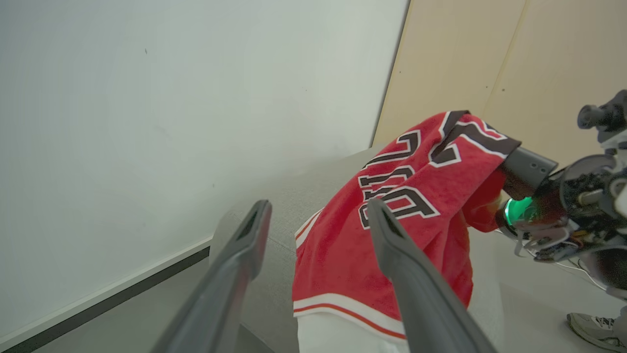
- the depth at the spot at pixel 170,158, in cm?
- 57.0 cm.
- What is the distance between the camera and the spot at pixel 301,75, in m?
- 0.850 m.
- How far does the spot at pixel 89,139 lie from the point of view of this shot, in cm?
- 42.8 cm.
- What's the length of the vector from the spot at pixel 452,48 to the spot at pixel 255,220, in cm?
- 151.7 cm.
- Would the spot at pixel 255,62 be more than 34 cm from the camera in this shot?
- Yes.
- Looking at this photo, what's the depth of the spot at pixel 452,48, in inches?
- 47.2 in.
